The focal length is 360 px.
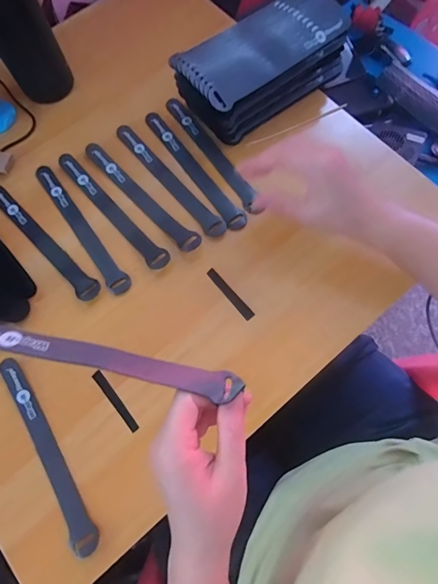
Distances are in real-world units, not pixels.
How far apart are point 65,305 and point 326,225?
0.937 ft

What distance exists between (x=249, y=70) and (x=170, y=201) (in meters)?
0.171

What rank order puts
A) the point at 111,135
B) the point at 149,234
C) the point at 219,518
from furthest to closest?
1. the point at 111,135
2. the point at 149,234
3. the point at 219,518

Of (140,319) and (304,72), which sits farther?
(304,72)

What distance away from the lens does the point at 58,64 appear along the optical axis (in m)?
0.489

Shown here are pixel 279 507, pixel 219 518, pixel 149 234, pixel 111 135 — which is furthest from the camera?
pixel 111 135

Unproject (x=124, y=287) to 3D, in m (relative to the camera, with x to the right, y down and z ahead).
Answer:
(-0.106, -0.004, 0.408)

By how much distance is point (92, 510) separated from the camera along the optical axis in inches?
13.36

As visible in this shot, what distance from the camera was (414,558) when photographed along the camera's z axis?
200 millimetres

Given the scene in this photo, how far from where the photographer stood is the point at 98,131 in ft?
1.576

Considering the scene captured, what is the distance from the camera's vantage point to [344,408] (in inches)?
17.04

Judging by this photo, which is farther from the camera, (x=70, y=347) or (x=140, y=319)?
(x=140, y=319)

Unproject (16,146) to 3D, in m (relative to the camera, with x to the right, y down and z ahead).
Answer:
(-0.265, -0.191, 0.477)

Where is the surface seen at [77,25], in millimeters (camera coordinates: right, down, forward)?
(-230, -435, 593)

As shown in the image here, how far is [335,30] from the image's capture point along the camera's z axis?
0.445 m

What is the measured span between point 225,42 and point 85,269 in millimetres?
310

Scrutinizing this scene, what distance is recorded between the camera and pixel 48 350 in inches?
9.32

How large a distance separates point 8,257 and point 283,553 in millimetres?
411

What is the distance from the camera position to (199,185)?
1.477 feet

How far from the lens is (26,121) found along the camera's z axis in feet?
1.642

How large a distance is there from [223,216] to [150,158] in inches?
5.11

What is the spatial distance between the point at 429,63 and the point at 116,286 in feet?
2.202
